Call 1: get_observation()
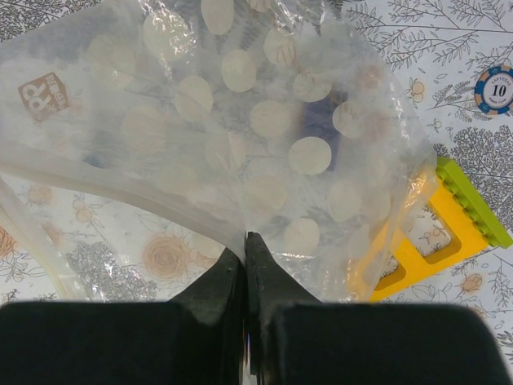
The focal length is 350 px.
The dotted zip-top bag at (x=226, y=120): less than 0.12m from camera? No
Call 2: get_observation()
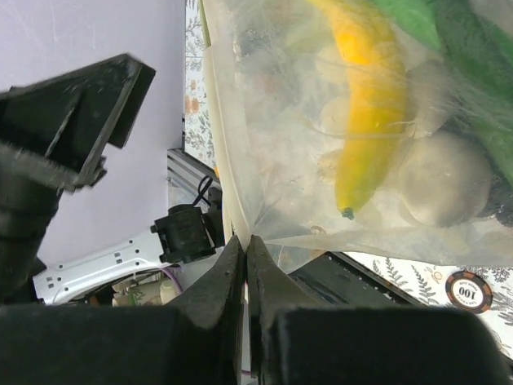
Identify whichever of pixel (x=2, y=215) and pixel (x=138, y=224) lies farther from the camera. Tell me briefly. I'd go with pixel (x=138, y=224).
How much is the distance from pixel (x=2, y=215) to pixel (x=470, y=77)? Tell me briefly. 0.340m or so.
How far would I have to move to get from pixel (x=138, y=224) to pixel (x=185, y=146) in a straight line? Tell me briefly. Roughly 0.252m in a straight line.
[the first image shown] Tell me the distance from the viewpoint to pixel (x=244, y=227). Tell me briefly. 0.306m.
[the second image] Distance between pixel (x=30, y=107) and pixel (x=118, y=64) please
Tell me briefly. Approximately 0.057m.
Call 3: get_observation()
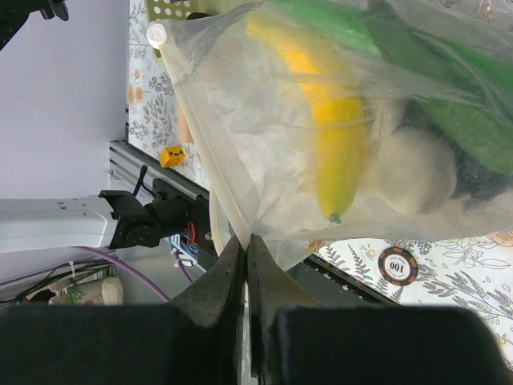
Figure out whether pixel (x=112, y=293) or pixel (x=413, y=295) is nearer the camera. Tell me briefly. Pixel (x=413, y=295), it seems.
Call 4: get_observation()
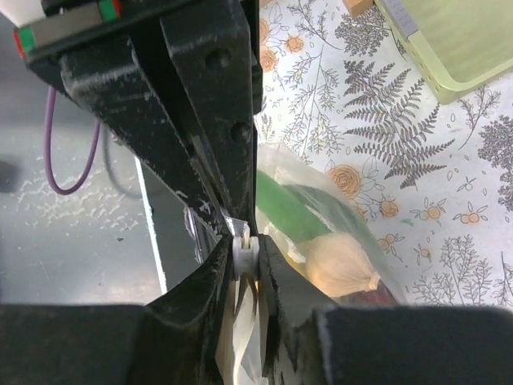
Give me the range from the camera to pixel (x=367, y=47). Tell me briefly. 0.396m, roughly.
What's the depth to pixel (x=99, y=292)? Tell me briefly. About 0.497m from the camera.
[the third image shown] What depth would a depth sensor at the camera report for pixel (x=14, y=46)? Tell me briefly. That's 0.608m.
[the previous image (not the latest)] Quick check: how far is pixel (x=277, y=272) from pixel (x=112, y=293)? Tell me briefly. My estimate is 0.879m.
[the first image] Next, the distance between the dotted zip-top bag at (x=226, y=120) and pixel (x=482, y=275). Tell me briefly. Approximately 0.284m.
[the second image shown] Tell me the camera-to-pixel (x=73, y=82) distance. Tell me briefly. It's 0.207m away.
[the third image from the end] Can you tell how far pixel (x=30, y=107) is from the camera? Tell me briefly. It's 0.204m away.
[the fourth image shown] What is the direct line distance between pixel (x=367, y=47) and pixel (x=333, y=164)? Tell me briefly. approx 0.135m
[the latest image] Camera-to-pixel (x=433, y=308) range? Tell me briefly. It's about 0.034m away.
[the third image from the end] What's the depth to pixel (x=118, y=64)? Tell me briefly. It's roughly 0.211m from the lens.
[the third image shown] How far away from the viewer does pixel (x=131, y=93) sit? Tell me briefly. 0.687m or so.
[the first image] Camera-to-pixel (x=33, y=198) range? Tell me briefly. It's 0.293m away.
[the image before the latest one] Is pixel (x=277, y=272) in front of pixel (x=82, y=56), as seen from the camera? Yes
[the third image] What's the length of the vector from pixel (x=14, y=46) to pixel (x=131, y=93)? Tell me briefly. That's roughly 0.206m.
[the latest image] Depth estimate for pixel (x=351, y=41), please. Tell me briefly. The camera is 0.401m from pixel (x=351, y=41).
